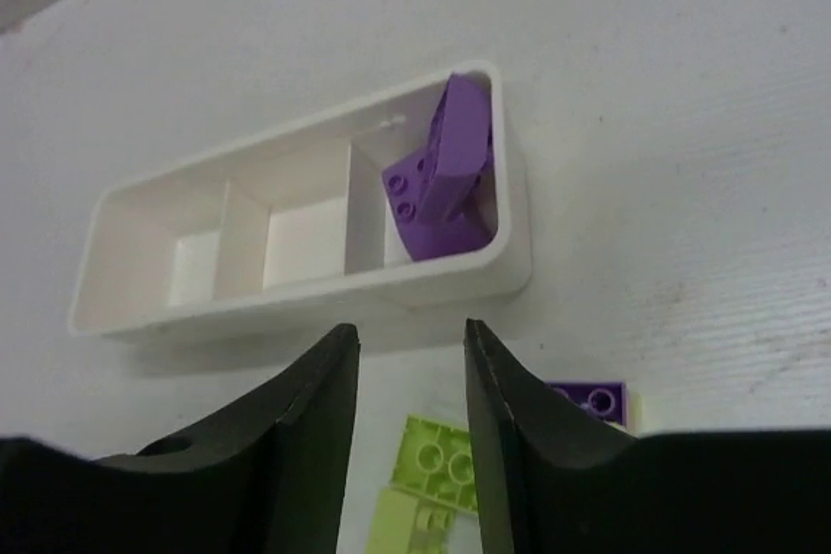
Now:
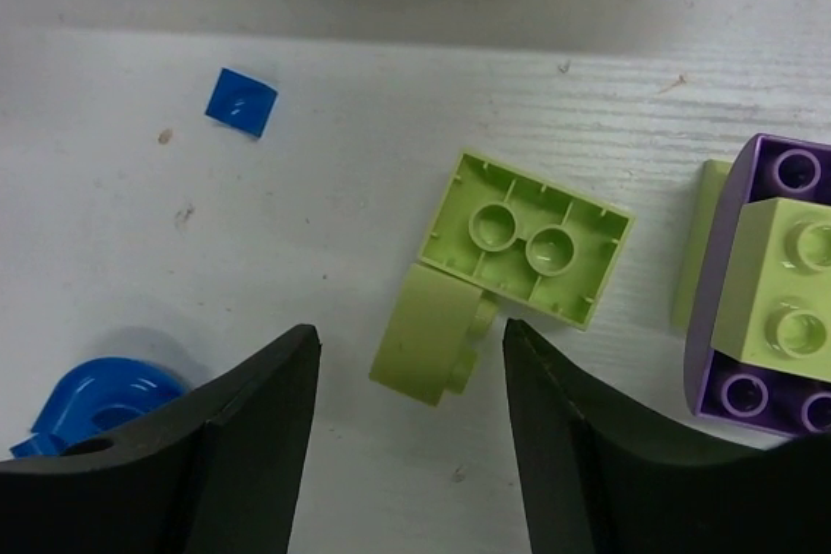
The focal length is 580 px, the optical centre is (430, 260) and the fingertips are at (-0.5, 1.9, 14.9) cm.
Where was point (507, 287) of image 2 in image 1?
[443, 496]
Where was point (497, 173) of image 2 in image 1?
[428, 424]
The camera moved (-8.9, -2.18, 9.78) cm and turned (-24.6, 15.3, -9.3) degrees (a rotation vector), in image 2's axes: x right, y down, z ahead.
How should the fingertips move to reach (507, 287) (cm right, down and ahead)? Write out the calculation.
In image 1: (443, 496)
Lens distortion: small
Corrected for the turn = (443, 496) rotated by (24.6, -15.3, 9.3) degrees = (271, 225)
Parallax in x = 271 - 507 = -236 px
Pixels from centre = 271 - 430 = -159 px
Depth = (focal length * move right - pixels from centre * move ahead) / parallax = (580 * (-8.9) - (-159) * 9.78) / (-236) = (-5162 - (-1555.02)) / (-236) = -3606.98 / (-236) = 15.3 cm
Right of the camera = (x - centre x) * depth / focal length = (507 - 430) * 15.3 / 580 = 2.0 cm
Down from the camera = (y - centre y) * depth / focal length = (287 - 260) * 15.3 / 580 = 0.7 cm
From the fingertips = (right, down, depth) - fingertips = (2.0, 0.7, 15.3) - (-0.5, 1.9, 14.9) = (2.5, -1.2, 0.4) cm
Between the fingers? maybe
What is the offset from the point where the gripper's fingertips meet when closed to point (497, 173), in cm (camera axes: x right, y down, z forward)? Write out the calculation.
In image 1: (428, 424)
Lens distortion: small
Corrected for the turn = (428, 424) rotated by (24.6, -15.3, 9.3) degrees = (263, 155)
Parallax in x = 263 - 497 = -234 px
Pixels from centre = 263 - 430 = -167 px
Depth = (focal length * move right - pixels from centre * move ahead) / parallax = (580 * (-8.9) - (-167) * 9.78) / (-234) = (-5162 - (-1633.26)) / (-234) = -3528.74 / (-234) = 15.1 cm
Right of the camera = (x - centre x) * depth / focal length = (497 - 430) * 15.1 / 580 = 1.7 cm
Down from the camera = (y - centre y) * depth / focal length = (173 - 260) * 15.1 / 580 = -2.3 cm
From the fingertips = (right, down, depth) - fingertips = (1.7, -2.3, 15.1) - (-0.5, 1.9, 14.9) = (2.2, -4.2, 0.2) cm
Between the fingers? no
